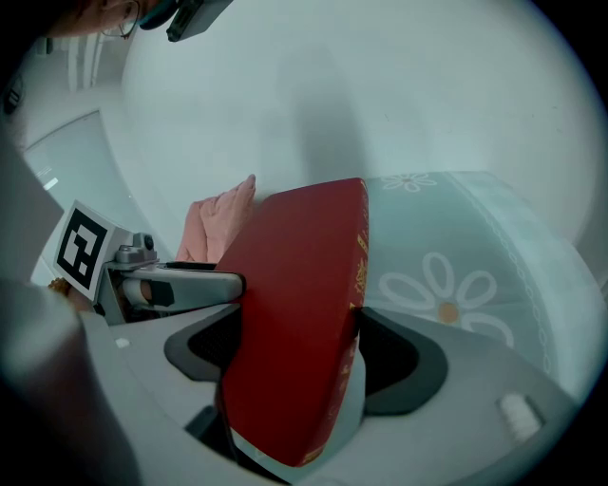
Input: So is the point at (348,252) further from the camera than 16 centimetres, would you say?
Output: No
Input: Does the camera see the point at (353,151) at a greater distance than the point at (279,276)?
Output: Yes
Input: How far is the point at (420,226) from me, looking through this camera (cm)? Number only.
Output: 20.6
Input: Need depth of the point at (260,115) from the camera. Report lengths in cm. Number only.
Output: 40.5
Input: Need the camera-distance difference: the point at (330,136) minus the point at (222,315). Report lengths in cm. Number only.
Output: 32.5
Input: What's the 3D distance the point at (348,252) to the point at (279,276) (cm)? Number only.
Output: 5.2
